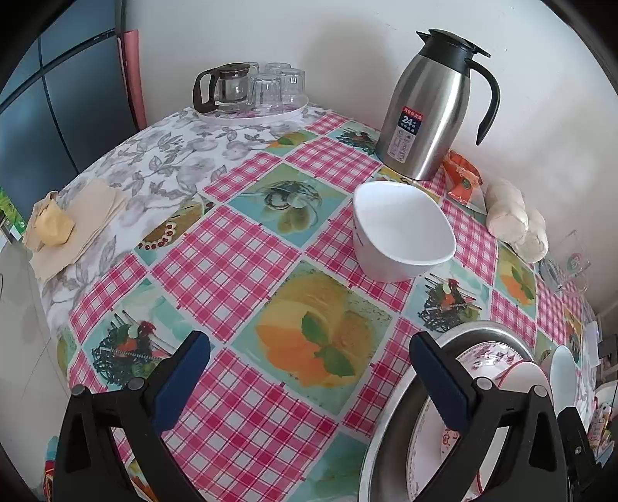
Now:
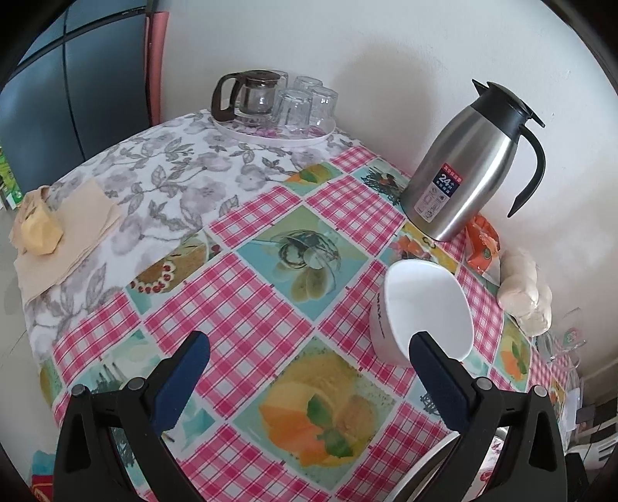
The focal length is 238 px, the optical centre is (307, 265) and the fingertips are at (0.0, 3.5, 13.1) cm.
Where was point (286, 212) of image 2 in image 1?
[269, 170]
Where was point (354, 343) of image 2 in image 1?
[341, 264]
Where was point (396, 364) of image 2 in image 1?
[386, 281]
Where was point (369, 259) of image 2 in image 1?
[347, 196]
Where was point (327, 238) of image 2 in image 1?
[307, 184]
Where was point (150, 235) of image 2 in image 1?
[153, 207]
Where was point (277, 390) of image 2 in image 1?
[271, 309]
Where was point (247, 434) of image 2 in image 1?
[246, 356]
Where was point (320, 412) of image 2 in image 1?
[315, 329]
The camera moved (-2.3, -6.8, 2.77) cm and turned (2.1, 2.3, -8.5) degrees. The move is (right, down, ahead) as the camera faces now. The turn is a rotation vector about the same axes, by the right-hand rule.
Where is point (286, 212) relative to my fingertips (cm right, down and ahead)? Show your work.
Match in image 1: (269, 170)
Lens distortion: too large to triangulate
Depth by eye ~ 30.8 cm
Right of the camera ~ -2.8 cm
Down from the camera ~ -7.0 cm
Offset = (right, down, depth) - fingertips = (-2.8, -7.0, 30.8) - (0.0, 3.5, 13.1) = (-2.8, -10.5, 17.7) cm
Between the fingers? no
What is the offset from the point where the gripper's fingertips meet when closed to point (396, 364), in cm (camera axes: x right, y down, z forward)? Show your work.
Match in image 1: (386, 281)
Lens distortion: too large to triangulate
Depth by eye ~ 21.2 cm
Right of the camera ~ 8.9 cm
Down from the camera ~ 9.9 cm
Offset = (right, down, depth) - fingertips = (8.9, 9.9, 21.2) - (0.0, 3.5, 13.1) = (8.9, 6.4, 8.1) cm
Between the fingers? no
